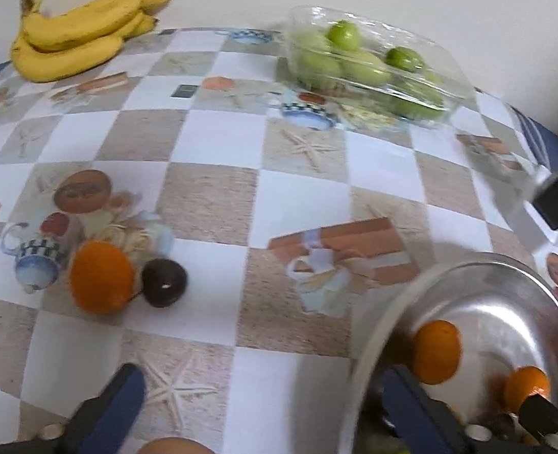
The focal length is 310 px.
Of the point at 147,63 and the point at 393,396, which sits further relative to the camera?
the point at 147,63

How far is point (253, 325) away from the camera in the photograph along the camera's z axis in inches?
6.65

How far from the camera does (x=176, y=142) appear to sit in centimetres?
23.1

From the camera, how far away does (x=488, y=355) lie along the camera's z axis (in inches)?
6.80

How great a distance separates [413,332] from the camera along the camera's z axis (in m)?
0.167

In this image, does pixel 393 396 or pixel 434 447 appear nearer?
pixel 434 447

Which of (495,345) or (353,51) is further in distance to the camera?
(353,51)

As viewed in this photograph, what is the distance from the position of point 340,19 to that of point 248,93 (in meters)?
0.157

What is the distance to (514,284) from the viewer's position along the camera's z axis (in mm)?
179

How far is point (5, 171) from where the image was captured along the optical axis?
0.678 feet

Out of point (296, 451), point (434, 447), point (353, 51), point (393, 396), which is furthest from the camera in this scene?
point (353, 51)

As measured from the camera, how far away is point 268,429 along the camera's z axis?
0.140 metres

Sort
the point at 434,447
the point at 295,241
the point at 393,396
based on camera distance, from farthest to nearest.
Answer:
the point at 295,241 → the point at 393,396 → the point at 434,447

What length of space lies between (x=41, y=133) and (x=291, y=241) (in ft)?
0.857

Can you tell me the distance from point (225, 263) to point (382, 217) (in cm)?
11.5

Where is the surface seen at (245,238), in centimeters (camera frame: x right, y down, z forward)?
(-2.1, 0.7, 19.6)

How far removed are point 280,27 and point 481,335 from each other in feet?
1.325

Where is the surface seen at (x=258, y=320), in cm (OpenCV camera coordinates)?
(-1.2, 5.2, 17.1)

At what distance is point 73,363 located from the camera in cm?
14.2

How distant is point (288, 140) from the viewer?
0.243 m

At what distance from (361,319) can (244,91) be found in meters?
0.221

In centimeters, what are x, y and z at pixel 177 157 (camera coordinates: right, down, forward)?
(-7.5, -5.4, 22.3)

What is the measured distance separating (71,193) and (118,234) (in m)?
0.062
